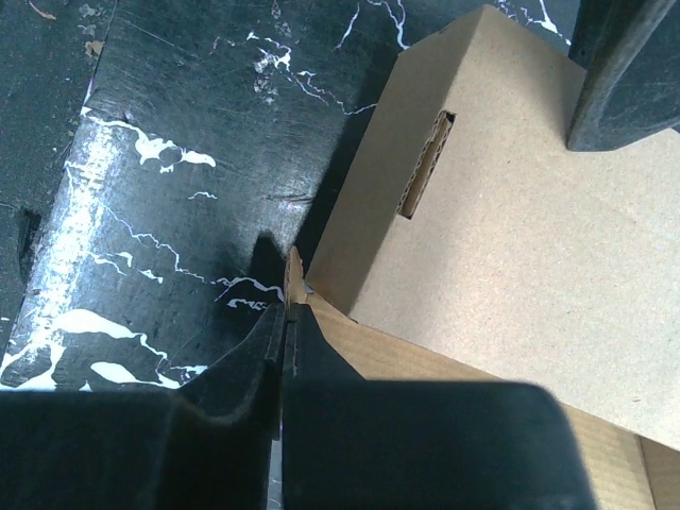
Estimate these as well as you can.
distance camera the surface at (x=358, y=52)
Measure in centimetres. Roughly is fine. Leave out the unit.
16
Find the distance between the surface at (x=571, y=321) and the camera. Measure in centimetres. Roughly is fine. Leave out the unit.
14
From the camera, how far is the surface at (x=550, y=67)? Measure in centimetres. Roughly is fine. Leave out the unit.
13
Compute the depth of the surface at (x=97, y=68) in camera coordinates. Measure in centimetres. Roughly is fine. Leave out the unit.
14
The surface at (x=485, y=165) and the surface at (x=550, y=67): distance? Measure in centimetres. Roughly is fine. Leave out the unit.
3
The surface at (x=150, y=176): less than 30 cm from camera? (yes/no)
yes
